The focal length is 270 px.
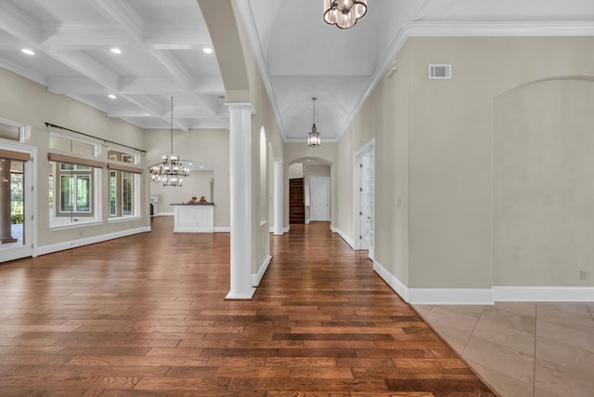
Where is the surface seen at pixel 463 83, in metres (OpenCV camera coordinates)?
(2.10, -1.45, 3.45)

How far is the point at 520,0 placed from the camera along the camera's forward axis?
3.30 meters

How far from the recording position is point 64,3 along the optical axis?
390 cm

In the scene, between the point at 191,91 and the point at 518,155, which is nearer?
the point at 518,155

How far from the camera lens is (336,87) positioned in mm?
6051

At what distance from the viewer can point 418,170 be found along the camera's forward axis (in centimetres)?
347

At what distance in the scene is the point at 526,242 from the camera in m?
3.59

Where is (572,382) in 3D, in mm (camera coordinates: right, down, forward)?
(2048, 1368, 2039)

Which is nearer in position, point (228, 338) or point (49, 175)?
point (228, 338)

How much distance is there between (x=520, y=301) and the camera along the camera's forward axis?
354 centimetres

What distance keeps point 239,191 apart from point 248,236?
635mm

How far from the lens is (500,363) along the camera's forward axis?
2.25m

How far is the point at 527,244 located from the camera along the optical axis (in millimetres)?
3594

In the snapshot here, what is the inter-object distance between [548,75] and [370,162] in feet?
10.7

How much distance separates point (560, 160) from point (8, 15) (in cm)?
797

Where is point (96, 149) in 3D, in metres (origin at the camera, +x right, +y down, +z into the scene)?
(-5.92, -1.46, 8.11)

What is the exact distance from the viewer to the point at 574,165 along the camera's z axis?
357cm

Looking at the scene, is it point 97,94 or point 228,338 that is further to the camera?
point 97,94

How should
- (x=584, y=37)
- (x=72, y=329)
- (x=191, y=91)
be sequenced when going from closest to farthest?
1. (x=72, y=329)
2. (x=584, y=37)
3. (x=191, y=91)

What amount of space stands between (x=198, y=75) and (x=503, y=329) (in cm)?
706

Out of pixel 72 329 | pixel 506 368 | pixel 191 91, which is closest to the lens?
pixel 506 368

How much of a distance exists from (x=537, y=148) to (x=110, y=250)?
8.72 metres

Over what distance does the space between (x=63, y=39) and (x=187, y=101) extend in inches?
138
